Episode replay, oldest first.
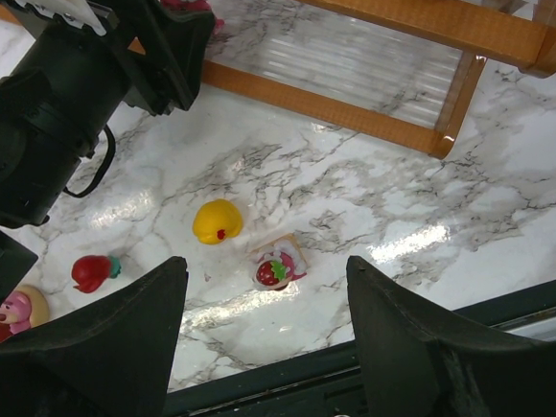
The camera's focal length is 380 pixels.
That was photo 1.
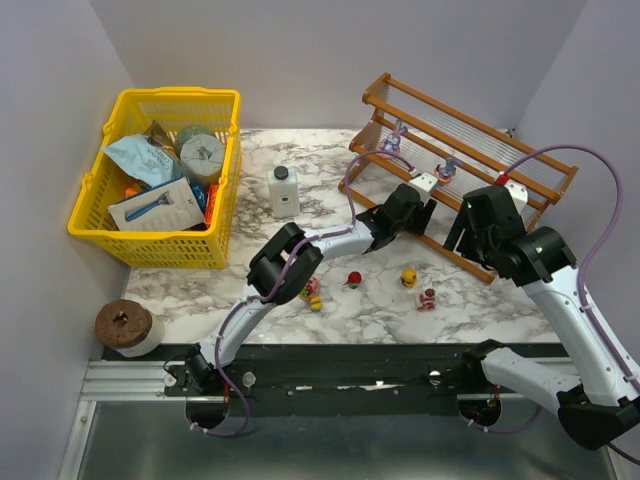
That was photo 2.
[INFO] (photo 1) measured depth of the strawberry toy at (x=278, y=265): 314 millimeters
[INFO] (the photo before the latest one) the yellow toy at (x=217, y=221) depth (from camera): 330 millimeters
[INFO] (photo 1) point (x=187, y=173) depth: 382 millimeters
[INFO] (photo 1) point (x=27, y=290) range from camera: 406 millimeters
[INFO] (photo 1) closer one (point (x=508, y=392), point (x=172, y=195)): Point (x=508, y=392)
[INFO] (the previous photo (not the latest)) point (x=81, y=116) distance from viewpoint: 224 millimeters
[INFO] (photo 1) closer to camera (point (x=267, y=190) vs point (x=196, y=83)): Point (x=196, y=83)
